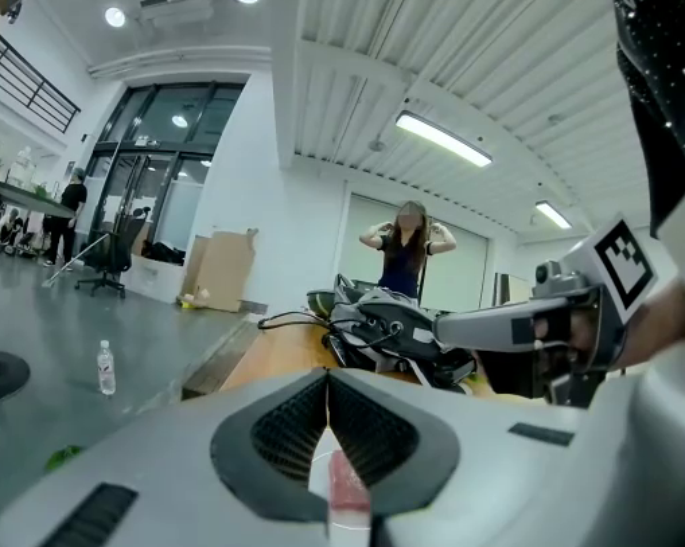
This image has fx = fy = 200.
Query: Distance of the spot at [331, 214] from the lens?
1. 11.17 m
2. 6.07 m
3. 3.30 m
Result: 3. 3.30 m
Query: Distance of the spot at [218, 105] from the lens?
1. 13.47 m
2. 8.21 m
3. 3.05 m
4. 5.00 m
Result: 3. 3.05 m
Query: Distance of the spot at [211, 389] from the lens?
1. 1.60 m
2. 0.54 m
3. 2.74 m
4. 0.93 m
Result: 4. 0.93 m
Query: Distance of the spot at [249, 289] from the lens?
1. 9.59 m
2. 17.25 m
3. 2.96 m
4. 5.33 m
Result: 3. 2.96 m
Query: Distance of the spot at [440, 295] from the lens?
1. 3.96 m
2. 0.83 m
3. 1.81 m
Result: 1. 3.96 m
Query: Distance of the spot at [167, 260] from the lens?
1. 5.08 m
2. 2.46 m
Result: 2. 2.46 m
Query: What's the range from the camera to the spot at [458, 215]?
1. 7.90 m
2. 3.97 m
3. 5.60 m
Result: 2. 3.97 m
